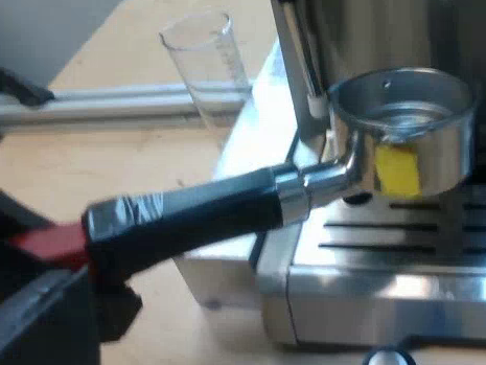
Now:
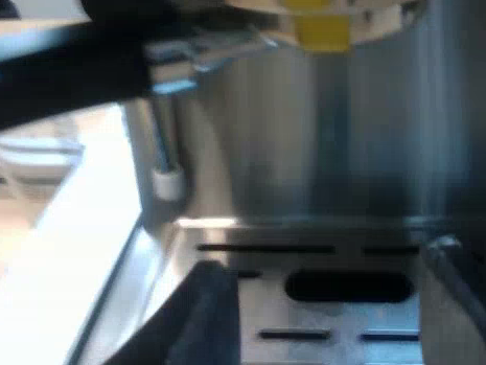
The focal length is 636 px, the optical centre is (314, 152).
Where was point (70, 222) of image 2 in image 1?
[249, 139]
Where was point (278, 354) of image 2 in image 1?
[402, 217]
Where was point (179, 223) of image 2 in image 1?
[326, 136]
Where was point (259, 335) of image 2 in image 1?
[389, 206]
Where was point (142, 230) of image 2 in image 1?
[300, 142]
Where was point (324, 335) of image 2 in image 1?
[438, 205]
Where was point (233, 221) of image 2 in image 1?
hidden
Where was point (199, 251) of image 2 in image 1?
hidden
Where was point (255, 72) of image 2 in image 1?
[377, 18]
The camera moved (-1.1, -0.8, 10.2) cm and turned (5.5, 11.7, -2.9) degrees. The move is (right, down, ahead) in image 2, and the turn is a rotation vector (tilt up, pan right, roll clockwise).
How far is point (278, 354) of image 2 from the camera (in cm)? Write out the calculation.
Same point in image 1: (402, 217)
Lens distortion: small
With the camera's turn undone = (402, 217) rotated by (-5.5, -11.7, 2.9) degrees = (267, 280)
Shift in y = 280 − 354 = -74 px
Pixels from centre = 280 − 152 = 128 px
Depth = (focal length × move down − pixels from centre × move ahead) ÷ shift = (636 × (-0.8) − 128 × 10.2) ÷ (-74) = (-508.8 − 1305.6) ÷ (-74) = -1814.4 ÷ (-74) = 24.5 cm
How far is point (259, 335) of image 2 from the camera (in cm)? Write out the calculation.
Same point in image 1: (389, 206)
Lens distortion: small
With the camera's turn undone = (389, 206) rotated by (-5.5, -11.7, 2.9) degrees = (254, 269)
Shift in y = 269 − 335 = -66 px
Pixels from centre = 269 − 152 = 117 px
Depth = (focal length × move down − pixels from centre × move ahead) ÷ shift = (636 × (-0.8) − 117 × 10.2) ÷ (-66) = (-508.8 − 1193.4) ÷ (-66) = -1702.2 ÷ (-66) = 25.8 cm
